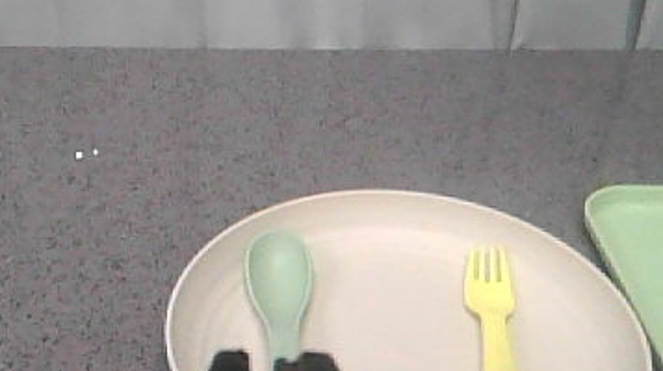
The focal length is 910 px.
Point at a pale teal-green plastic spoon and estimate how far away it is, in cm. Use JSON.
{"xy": [277, 264], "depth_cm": 47.8}
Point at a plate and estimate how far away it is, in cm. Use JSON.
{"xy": [389, 316], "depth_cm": 47.4}
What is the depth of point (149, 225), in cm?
54.6
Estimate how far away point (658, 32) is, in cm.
77.2
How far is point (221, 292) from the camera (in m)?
0.470
